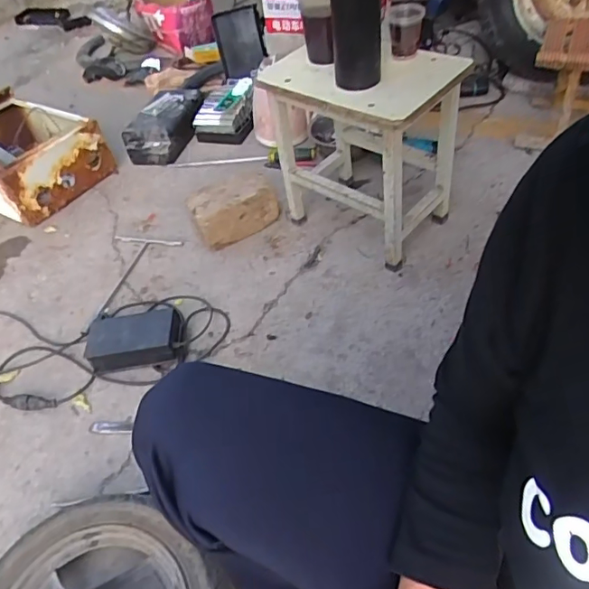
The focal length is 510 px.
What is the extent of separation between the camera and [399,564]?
40.5 cm

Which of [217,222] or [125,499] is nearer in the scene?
[125,499]

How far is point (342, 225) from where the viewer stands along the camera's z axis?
3.859ft

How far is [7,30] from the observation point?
2104mm

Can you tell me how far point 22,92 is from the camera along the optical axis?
1722 mm

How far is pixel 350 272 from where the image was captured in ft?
3.493

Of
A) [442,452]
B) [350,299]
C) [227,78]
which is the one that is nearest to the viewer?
[442,452]

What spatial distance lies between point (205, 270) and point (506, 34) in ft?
3.509

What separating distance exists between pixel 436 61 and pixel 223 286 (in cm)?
59.0

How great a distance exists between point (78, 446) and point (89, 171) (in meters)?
0.772

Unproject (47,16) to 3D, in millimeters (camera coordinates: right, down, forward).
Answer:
(-1079, -1213, 2242)

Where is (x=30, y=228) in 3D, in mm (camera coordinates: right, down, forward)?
(-662, -166, 1287)

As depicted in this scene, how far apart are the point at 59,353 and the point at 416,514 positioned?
82.2 cm

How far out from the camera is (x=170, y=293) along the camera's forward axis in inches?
43.13

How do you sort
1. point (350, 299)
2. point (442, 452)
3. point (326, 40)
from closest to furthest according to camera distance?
point (442, 452), point (326, 40), point (350, 299)

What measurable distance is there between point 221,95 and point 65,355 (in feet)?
2.838

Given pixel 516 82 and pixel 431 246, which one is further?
pixel 516 82

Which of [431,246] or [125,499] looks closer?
[125,499]

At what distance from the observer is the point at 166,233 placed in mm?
1229

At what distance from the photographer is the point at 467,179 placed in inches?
47.76

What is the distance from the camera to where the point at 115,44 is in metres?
1.963

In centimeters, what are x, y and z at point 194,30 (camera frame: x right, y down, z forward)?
(-37.1, -98.3, 191.1)

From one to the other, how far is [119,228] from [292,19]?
2.412 feet
